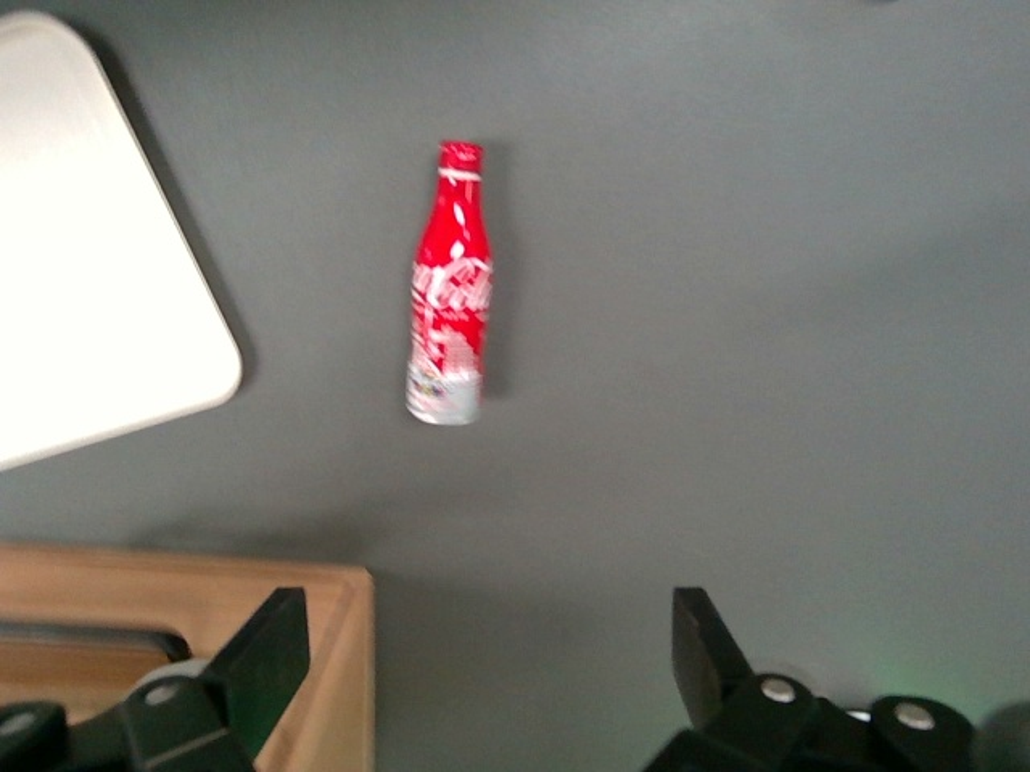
How about the bottle, does it exceed 30 mm across? Write 1 for yes and 0 for no. 1
How much length does the bottle have in mm? Leave out the unit. 188
How far from the camera would you say the bottle is in mm? Leave out the unit. 401
Q: distance between the bottle at (448, 285) and the tray at (97, 307) in mm? Leave out the unit. 266
